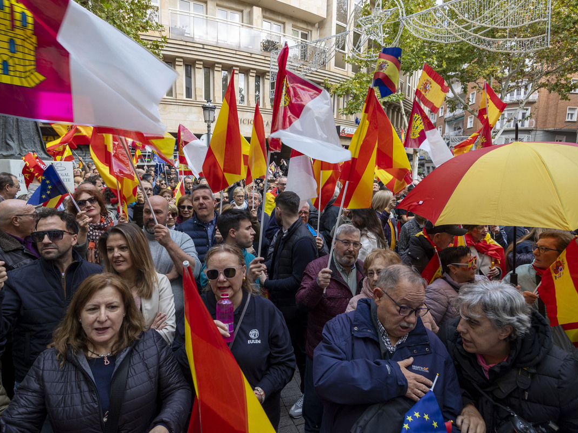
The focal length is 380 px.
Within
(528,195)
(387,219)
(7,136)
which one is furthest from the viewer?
(7,136)

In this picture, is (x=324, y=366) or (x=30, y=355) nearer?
(x=324, y=366)

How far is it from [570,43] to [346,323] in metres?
16.0

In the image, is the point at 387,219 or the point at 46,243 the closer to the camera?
the point at 46,243

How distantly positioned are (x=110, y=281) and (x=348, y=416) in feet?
4.97

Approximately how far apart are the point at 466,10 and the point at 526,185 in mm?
6550

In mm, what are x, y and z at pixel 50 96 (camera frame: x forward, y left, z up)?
(1819, 1182, 594)

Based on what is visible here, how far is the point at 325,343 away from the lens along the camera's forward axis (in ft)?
6.96

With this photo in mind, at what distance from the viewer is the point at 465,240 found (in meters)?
3.92

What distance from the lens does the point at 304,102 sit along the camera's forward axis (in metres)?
3.48

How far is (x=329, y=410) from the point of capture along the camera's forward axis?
210cm

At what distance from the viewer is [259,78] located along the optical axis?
2426 centimetres

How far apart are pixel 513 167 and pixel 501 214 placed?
336 millimetres

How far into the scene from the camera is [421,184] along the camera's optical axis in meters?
2.94

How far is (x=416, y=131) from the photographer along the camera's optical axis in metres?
5.37

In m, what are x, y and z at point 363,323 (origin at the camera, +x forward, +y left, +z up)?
(2.10, -0.42, -0.60)

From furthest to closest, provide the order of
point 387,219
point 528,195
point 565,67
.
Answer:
point 565,67, point 387,219, point 528,195

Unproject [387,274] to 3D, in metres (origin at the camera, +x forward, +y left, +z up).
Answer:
(2.17, -0.56, -0.33)

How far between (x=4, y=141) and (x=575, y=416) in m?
11.4

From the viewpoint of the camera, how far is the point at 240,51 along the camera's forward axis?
22.9 meters

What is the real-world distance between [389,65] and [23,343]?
13.3 feet

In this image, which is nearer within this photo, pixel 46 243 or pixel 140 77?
pixel 140 77

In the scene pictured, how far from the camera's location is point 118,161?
483cm
